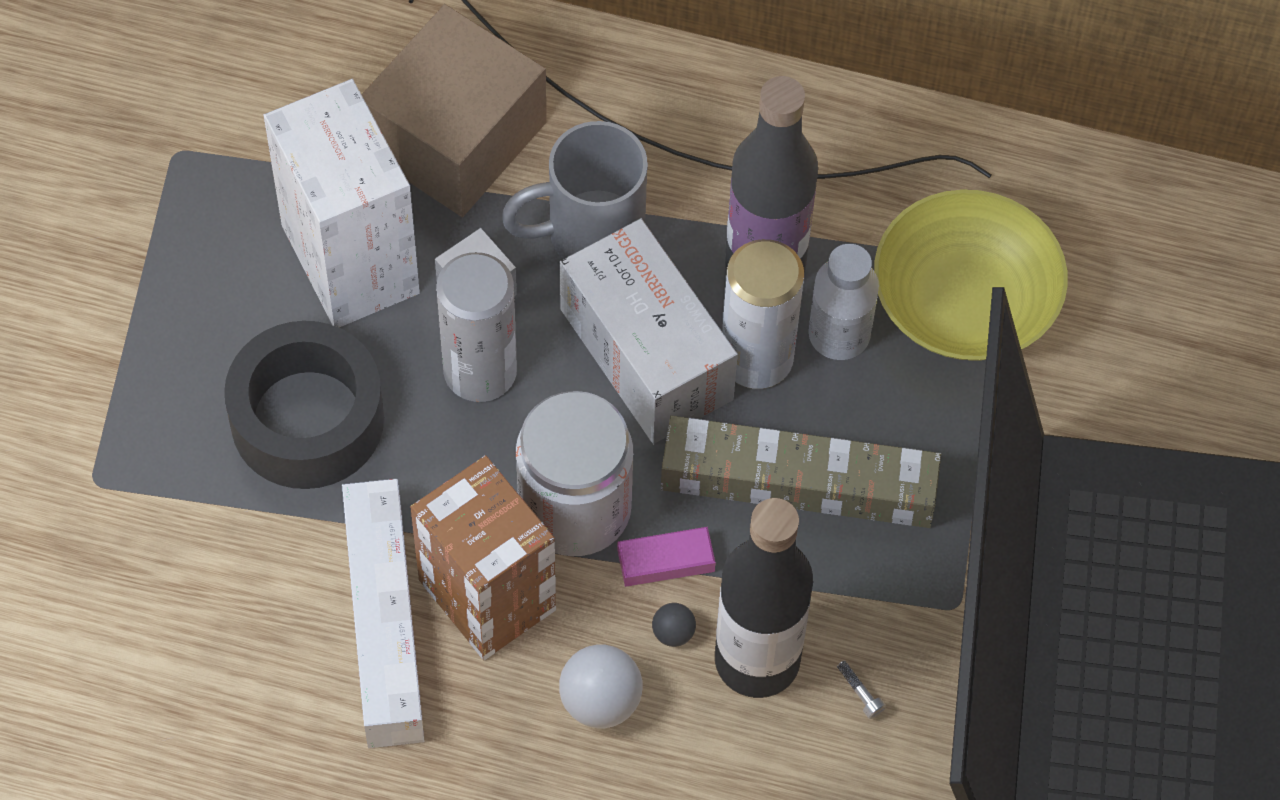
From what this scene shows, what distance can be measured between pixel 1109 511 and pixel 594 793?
0.417 m

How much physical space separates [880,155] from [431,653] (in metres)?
0.517

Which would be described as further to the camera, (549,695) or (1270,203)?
(1270,203)

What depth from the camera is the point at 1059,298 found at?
2374 millimetres

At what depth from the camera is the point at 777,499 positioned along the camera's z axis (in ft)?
6.839

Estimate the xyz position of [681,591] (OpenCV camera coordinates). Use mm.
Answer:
(29, 134, 2306)

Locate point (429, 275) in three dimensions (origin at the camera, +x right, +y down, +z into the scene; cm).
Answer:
(-15.4, -9.1, 241.5)

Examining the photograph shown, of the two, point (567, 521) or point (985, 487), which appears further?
point (567, 521)

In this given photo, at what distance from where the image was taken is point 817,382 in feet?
7.810

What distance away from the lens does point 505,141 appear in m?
2.421

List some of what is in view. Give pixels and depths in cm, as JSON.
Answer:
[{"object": "bowl", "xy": [961, 267], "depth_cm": 242.0}, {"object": "box", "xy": [647, 329], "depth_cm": 231.5}]

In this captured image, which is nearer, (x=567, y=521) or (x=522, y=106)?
(x=567, y=521)

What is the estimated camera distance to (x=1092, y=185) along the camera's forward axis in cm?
245.8

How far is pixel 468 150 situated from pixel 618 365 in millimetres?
193

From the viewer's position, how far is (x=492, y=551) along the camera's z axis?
2180mm

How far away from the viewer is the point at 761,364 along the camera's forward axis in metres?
2.338

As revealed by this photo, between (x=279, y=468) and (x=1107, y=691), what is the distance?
0.596m

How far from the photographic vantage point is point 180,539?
7.605 ft
